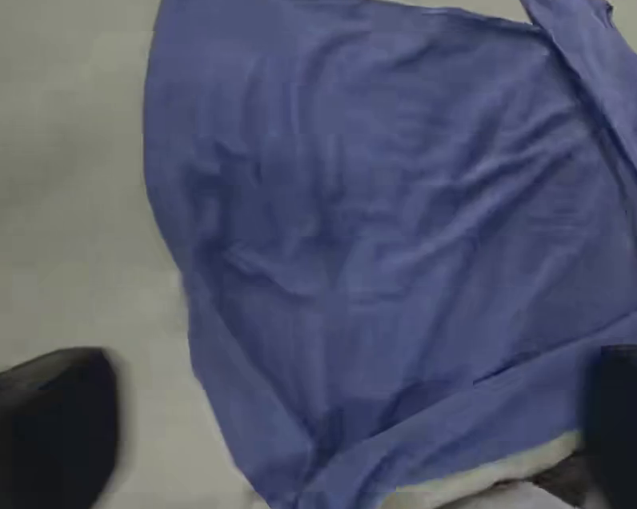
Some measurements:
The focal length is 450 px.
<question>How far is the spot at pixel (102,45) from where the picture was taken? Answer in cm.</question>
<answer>approx. 27.8 centimetres</answer>
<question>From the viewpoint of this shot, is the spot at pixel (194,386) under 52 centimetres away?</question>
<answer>yes</answer>
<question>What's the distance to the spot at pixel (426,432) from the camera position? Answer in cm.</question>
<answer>approx. 27.1 centimetres</answer>
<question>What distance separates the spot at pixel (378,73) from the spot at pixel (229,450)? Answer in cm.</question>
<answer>approx. 28.0 centimetres</answer>
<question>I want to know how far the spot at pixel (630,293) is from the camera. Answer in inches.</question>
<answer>approx. 13.2 inches</answer>
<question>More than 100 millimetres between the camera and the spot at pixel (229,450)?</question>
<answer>yes</answer>
